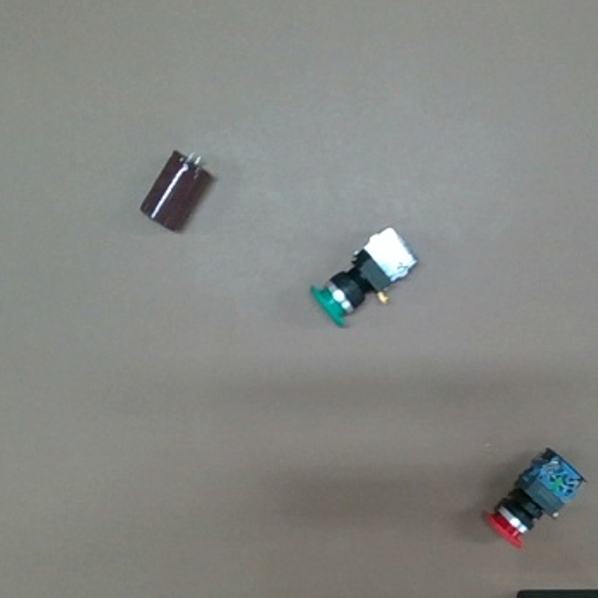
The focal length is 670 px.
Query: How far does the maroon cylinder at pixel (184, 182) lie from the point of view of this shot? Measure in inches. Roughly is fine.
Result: 19 inches
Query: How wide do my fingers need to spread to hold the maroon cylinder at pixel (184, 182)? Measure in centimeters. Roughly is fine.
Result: 3 centimeters
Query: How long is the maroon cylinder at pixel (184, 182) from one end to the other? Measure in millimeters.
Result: 55 millimeters
